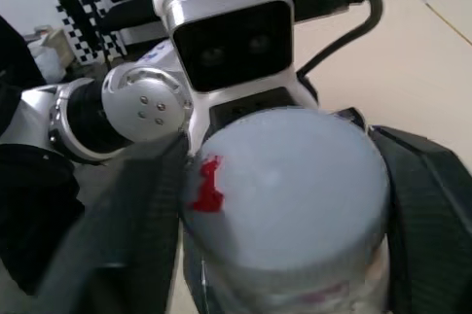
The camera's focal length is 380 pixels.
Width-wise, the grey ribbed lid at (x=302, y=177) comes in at 1.7 inches.
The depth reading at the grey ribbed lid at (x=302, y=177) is 3.2 inches.
